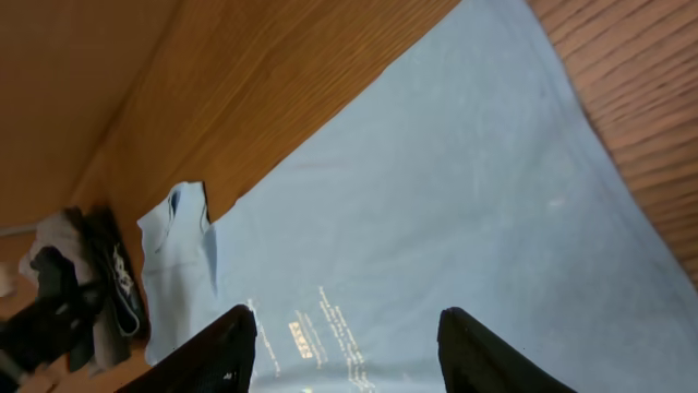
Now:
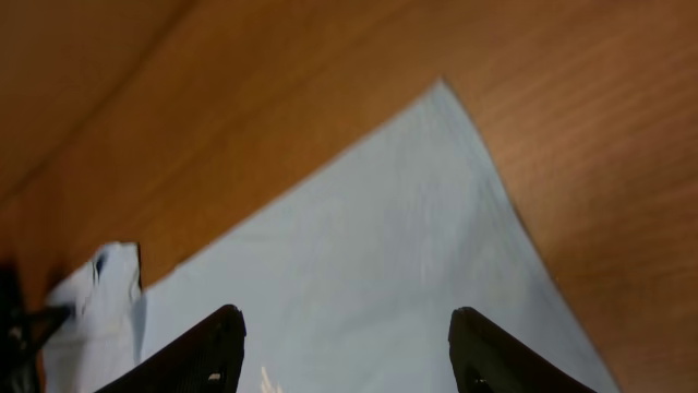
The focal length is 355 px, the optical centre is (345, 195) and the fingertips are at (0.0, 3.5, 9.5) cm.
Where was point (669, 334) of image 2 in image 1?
out of view
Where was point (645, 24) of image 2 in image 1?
out of view
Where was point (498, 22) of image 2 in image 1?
out of view
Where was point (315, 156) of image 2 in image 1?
[359, 74]
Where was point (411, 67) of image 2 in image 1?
out of view
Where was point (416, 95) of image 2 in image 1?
out of view
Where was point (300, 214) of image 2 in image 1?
[347, 138]
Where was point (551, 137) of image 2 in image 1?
[629, 15]
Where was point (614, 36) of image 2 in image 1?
out of view
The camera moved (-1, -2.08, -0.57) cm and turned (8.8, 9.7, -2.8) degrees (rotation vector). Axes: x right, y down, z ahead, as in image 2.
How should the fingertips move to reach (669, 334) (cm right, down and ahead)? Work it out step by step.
In image 1: out of view, so can't triangulate
Depth ≈ 20.2 cm
Right of the camera ≈ 18.6 cm
Down from the camera ≈ 8.0 cm
Offset = (right, down, depth) − fingertips = (18.6, 8.0, 20.2) − (0.0, 3.5, 9.5) = (18.6, 4.5, 10.7) cm
Between the fingers? no
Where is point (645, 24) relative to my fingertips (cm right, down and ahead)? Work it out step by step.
In image 1: out of view, so can't triangulate
Depth ≈ 21.2 cm
Right of the camera ≈ 18.1 cm
Down from the camera ≈ -10.3 cm
Offset = (right, down, depth) − fingertips = (18.1, -10.3, 21.2) − (0.0, 3.5, 9.5) = (18.1, -13.8, 11.7) cm
Between the fingers? no
